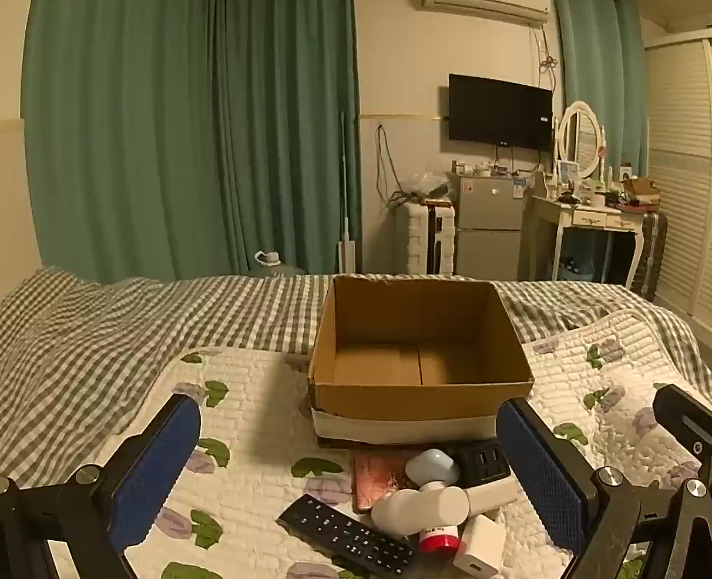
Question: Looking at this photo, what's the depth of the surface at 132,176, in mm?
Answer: The surface at 132,176 sits about 1213mm away.

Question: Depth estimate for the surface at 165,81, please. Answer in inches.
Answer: Depth: 53.5in.

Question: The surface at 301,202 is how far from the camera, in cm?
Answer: I'd say 228.2cm.

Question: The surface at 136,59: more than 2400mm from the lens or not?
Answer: no

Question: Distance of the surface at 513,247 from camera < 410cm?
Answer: yes

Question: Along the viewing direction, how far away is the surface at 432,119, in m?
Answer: Roughly 2.048m.

